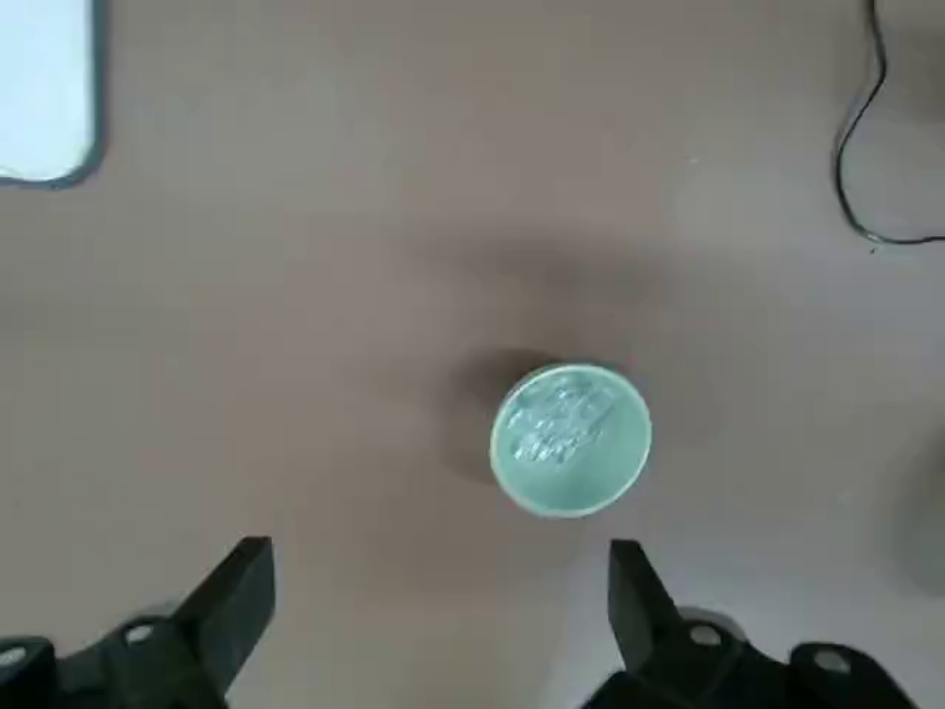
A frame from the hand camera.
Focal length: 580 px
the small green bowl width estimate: 11.9 cm
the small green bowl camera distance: 44.4 cm
